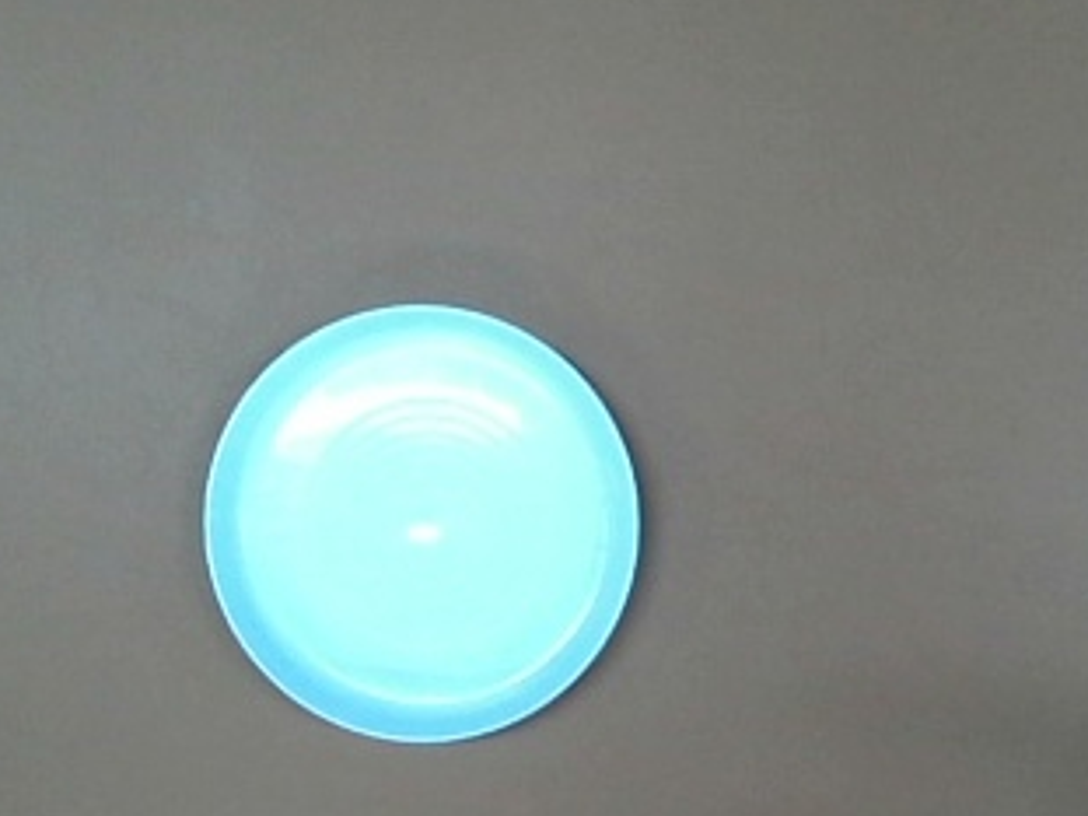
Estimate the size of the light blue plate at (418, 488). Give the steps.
True size ≈ 18.6 cm
Opposite edges: (421, 306), (421, 740)
Size in pixels = 740 − 306 = 434 px
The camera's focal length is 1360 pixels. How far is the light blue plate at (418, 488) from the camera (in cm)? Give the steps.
Distance = focal length × true size ÷ size in pixels = 1360 × 18.6 ÷ 434 = 58.3 cm
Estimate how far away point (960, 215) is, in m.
0.585
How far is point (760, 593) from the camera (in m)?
0.596
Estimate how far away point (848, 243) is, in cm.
58.6
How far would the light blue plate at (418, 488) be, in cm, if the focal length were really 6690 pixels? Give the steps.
Distance = focal length × true size ÷ size in pixels = 6690 × 18.6 ÷ 434 = 286.7 cm
